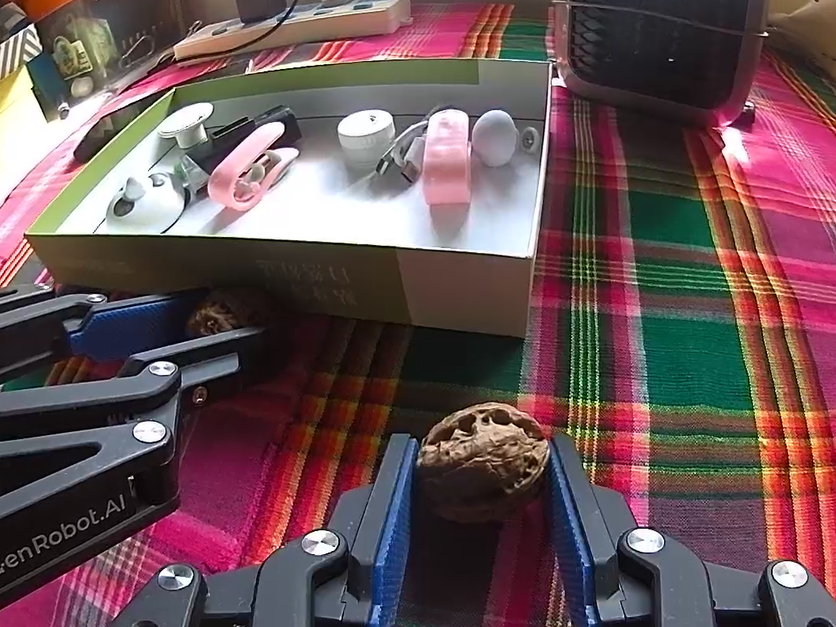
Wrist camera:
(1) Is the plaid cloth at (767, 343) nearer the camera than the walnut at (481, 461), or is it the reverse? Tell me briefly.
Solution: The walnut.
(2) Not the length, the width: how wide is the walnut at (481, 461)? Tell me briefly.
Solution: 1.2 inches, roughly.
(3) How far is it from the plaid cloth at (767, 343) over to the walnut at (481, 461)? Tell me briefly.
Solution: Straight line: 4.5 inches.
